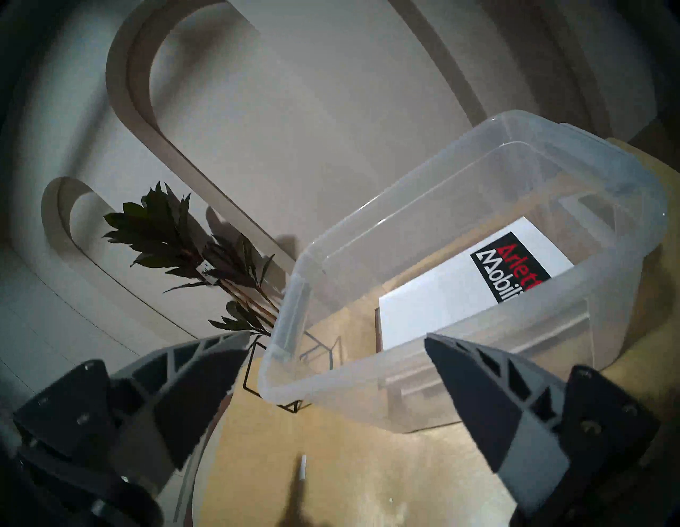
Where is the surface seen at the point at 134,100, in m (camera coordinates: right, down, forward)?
(-1.149, -0.921, 1.219)

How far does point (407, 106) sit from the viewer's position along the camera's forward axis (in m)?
1.125

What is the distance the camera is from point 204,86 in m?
1.218

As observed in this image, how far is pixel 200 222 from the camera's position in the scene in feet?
4.645

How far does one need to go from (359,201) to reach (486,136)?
1.245 metres

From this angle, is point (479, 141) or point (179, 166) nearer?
point (479, 141)

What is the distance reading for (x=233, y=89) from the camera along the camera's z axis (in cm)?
123.4

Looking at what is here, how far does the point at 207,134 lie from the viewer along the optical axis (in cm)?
135.4

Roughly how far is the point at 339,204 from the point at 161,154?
1025mm

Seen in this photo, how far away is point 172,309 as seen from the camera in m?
2.031

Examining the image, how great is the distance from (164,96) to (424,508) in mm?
1877

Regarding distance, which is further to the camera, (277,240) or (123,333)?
(123,333)

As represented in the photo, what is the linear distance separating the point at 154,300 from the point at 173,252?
1.040 m

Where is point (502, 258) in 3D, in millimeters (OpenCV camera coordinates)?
(232, -5, 343)

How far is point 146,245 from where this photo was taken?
115.2 cm

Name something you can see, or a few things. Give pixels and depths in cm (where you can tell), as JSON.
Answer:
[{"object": "white book", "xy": [453, 294], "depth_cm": 36.5}, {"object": "clear storage box", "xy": [367, 206]}]

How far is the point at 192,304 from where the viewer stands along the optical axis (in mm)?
1981

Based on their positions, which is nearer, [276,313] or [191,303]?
[276,313]
